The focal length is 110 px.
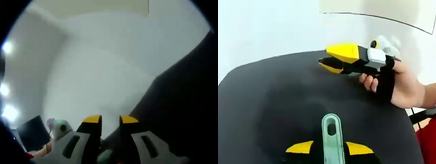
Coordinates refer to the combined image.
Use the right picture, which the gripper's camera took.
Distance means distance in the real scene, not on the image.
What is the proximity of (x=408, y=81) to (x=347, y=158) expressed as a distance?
0.631 feet

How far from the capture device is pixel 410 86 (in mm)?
175

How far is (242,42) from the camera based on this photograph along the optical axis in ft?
1.165

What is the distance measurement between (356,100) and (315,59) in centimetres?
20.9

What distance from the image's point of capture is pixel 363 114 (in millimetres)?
201

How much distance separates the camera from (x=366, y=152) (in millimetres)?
74

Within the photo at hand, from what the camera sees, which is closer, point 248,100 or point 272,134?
point 272,134

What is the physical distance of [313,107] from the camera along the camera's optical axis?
220 millimetres

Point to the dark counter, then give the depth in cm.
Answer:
[249, 109], 21.8 cm

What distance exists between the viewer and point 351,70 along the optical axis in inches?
7.91

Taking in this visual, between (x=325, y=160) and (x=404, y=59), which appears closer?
(x=325, y=160)

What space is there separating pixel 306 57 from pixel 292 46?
0.284 ft

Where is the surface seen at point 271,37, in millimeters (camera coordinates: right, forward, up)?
(-220, 369, 183)

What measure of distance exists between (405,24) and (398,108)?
0.387m

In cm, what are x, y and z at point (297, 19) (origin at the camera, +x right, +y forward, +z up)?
(-10.9, 33.9, 22.8)

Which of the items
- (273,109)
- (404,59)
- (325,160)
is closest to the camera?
(325,160)

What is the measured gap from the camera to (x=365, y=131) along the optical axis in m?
0.172

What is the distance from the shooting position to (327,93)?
247 millimetres
